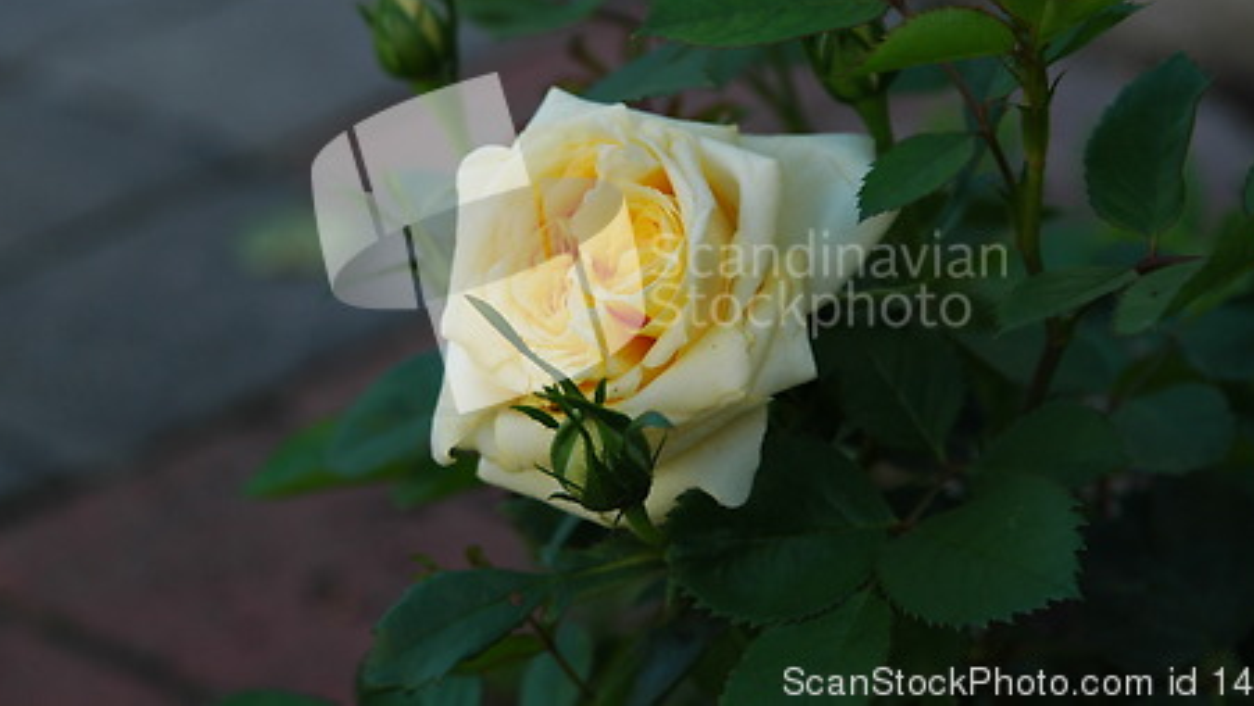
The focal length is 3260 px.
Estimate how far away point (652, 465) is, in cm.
56.3
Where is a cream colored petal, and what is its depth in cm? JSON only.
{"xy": [615, 115], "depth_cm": 57.6}
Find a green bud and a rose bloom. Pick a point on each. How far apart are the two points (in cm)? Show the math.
Green bud: pixel (599, 451), depth ≈ 55.4 cm
Rose bloom: pixel (640, 284), depth ≈ 56.4 cm
Gap across the image ≈ 2.9 cm
Depth gap = 56.4 − 55.4 = 1.0 cm
Distance = √(gap across the image² + depth gap²) = √(2.9² + 1.0²) = 3.1 cm
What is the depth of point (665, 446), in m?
0.57
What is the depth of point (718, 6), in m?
0.60
